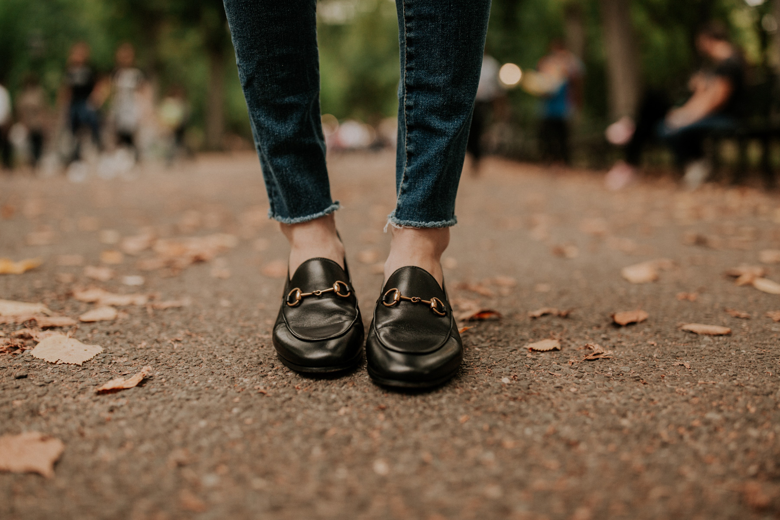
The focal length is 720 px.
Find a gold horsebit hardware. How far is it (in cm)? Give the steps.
Pixel: (317, 293)
Edges: (286, 298), (349, 287)
Span in pixels = √((349 - 286)² + (298 - 287)²) = 64 px
True span ≈ 6.5 cm
Depth = focal length × true span / span in pixels = 720 × 6.5 / 64 = 73.1 cm
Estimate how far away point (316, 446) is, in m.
0.59
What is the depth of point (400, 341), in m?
0.67
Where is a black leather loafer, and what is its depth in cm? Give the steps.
Pixel: (413, 333)
Edges: (413, 266), (414, 388)
Span in pixels = √((414 - 413)² + (388 - 266)²) = 122 px
True span ≈ 11.5 cm
Depth = focal length × true span / span in pixels = 720 × 11.5 / 122 = 67.9 cm
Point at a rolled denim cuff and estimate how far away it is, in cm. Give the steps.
Pixel: (305, 217)
Edges: (268, 217), (340, 208)
Span in pixels = √((340 - 268)² + (217 - 208)²) = 73 px
True span ≈ 7.9 cm
Depth = focal length × true span / span in pixels = 720 × 7.9 / 73 = 77.9 cm
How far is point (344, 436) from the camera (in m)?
0.60
